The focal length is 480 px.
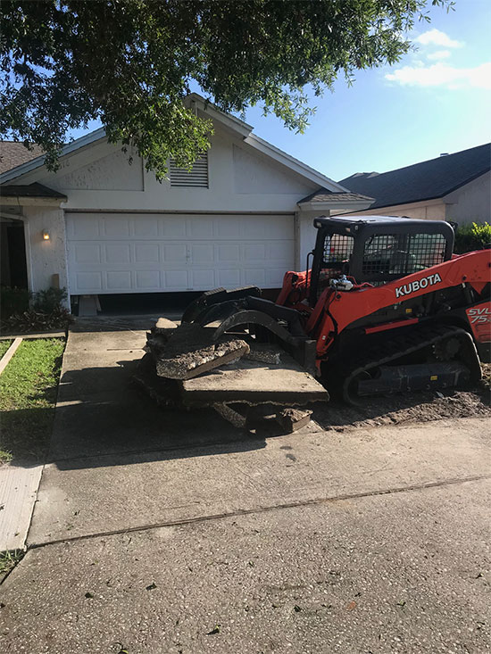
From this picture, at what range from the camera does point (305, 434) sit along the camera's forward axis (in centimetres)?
516

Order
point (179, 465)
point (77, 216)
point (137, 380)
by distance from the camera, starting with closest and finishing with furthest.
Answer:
point (179, 465) < point (137, 380) < point (77, 216)

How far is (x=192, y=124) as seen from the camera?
23.4 feet

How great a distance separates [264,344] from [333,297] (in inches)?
40.6

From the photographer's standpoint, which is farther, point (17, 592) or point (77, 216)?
point (77, 216)

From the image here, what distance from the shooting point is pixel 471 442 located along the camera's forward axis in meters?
5.04

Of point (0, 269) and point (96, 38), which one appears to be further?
point (0, 269)

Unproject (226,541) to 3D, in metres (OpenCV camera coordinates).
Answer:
(-0.13, 1.43, 3.22)

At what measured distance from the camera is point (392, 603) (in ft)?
8.79

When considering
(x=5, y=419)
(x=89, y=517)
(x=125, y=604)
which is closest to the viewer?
(x=125, y=604)

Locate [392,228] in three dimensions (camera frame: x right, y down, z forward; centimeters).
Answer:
(189, -126, 622)

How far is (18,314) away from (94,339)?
2.76 metres

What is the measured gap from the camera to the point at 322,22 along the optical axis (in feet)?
19.4

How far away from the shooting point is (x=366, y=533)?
332 cm

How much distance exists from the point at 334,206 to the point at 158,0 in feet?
25.1

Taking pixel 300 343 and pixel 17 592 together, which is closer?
pixel 17 592

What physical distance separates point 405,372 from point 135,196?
28.4 ft

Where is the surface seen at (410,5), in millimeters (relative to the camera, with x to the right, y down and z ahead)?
(2120, -4137, 6238)

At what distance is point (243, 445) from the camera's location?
4820 millimetres

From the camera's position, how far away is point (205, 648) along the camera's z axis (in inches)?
93.6

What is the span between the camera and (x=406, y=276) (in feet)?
20.8

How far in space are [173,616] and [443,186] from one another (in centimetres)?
1859

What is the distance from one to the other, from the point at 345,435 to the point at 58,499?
2.89m
